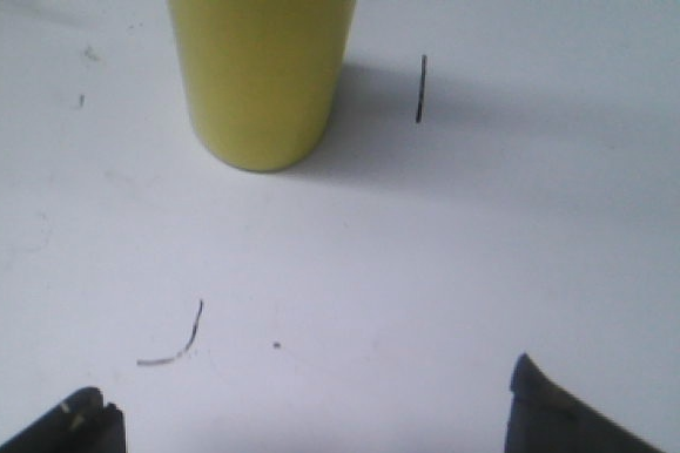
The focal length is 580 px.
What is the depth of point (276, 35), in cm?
17.3
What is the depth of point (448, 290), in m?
0.253
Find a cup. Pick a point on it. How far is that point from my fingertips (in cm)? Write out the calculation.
Where the fingertips would meet: pixel (315, 426), depth ≈ 11.7 cm
Cup: pixel (261, 61), depth ≈ 18.6 cm
Ahead = object depth - fingertip depth = 18.6 - 11.7 = 6.9 cm
Right of the fingertips ≈ -1.6 cm
Down from the fingertips ≈ -9.8 cm
Distance = √(ahead² + right² + down²) = √(6.9² + (-1.6)² + (-9.8)²) = 12.1 cm
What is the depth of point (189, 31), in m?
0.185
